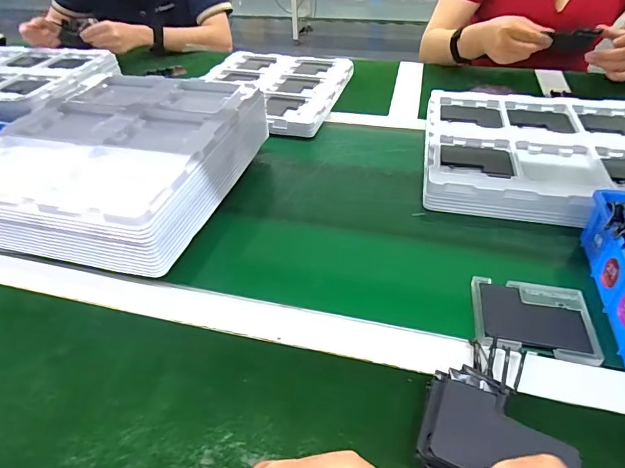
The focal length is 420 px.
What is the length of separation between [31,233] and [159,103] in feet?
0.770

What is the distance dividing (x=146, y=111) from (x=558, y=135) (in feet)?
1.846

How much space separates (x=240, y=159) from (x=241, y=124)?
0.151ft

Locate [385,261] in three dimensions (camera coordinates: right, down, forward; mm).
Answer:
(95, 36, 543)

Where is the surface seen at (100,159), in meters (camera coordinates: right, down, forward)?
(-0.230, -0.081, 0.450)

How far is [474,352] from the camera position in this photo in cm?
36.3

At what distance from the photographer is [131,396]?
0.348 meters

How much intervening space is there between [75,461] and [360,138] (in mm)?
540

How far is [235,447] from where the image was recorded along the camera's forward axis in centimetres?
31.0

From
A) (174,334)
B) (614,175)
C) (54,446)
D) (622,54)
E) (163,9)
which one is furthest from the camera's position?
(163,9)

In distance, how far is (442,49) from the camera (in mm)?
848

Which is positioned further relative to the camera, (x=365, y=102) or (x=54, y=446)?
(x=365, y=102)

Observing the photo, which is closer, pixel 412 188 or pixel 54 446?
pixel 54 446

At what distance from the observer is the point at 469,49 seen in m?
0.779

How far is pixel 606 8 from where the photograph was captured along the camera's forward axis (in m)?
0.833

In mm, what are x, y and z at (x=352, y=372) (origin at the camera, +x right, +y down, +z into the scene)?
(34, 119, 357)

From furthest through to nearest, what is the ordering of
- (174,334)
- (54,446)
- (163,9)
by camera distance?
1. (163,9)
2. (174,334)
3. (54,446)

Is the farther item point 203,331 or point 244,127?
point 244,127

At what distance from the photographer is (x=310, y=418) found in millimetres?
330

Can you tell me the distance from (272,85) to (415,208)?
407 mm

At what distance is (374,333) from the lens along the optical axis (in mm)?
389

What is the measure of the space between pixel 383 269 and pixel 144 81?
437 mm

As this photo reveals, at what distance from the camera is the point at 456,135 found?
59.2 cm
